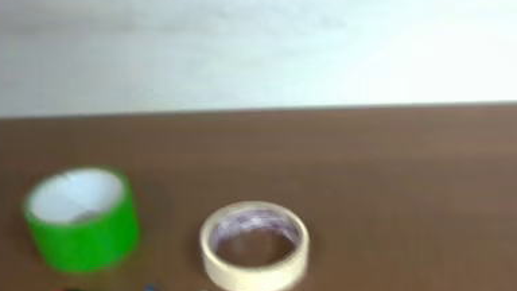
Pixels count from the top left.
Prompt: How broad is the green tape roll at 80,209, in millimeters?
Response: About 82 mm across.

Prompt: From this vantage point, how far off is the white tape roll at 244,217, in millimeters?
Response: I'd estimate 402 mm.

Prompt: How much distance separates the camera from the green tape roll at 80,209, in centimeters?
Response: Approximately 40.4 cm.

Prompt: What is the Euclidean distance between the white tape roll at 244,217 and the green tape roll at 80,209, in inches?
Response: Around 6.0 in.

